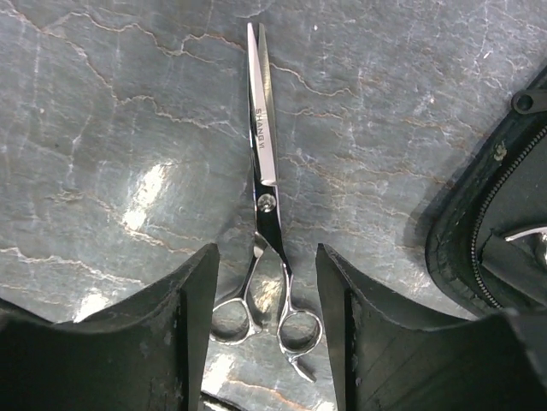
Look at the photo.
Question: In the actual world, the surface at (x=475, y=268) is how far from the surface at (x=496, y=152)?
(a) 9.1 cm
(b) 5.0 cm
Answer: (b) 5.0 cm

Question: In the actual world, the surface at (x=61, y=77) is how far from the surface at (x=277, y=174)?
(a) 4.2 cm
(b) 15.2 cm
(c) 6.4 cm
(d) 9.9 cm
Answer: (d) 9.9 cm

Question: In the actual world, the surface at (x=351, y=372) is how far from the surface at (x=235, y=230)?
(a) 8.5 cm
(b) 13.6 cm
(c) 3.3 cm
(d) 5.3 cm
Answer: (a) 8.5 cm

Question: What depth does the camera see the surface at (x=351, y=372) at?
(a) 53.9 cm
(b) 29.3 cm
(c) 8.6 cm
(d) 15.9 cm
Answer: (c) 8.6 cm

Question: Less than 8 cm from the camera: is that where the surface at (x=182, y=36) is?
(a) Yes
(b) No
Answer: (b) No

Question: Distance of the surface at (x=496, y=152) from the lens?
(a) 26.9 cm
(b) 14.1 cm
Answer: (b) 14.1 cm

